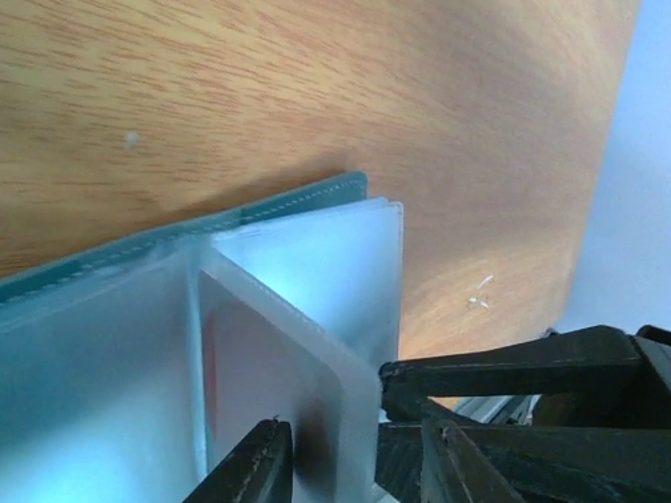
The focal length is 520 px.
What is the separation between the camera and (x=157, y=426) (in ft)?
0.384

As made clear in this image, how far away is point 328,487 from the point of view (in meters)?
0.086

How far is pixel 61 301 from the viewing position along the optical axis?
0.314 ft

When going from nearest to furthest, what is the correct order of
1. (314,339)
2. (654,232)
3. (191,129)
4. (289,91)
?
(314,339), (191,129), (289,91), (654,232)

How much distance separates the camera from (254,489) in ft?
0.235

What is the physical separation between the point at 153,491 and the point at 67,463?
0.026m

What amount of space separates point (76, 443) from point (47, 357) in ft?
0.066

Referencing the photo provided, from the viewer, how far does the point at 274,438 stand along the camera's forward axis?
8.6 cm

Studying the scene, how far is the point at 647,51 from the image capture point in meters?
0.607

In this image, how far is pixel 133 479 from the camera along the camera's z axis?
0.115 m

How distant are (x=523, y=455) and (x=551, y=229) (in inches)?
15.29

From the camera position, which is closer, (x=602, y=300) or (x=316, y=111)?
(x=316, y=111)

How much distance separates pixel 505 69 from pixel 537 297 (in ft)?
0.885

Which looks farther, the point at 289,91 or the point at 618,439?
the point at 289,91

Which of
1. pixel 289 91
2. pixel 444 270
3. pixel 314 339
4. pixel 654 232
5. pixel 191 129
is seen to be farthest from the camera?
pixel 654 232

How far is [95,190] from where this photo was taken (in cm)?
10.3

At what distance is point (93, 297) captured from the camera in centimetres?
9.9

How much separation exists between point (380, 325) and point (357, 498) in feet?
0.295

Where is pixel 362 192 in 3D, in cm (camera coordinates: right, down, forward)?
(0.9, -2.0, 17.8)

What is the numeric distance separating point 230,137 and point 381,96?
7.1cm

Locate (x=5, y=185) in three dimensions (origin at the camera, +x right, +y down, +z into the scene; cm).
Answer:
(-5.6, -1.1, 9.0)

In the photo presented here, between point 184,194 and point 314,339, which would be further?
point 184,194

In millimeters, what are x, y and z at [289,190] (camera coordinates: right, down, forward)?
(-13, -17, 150)
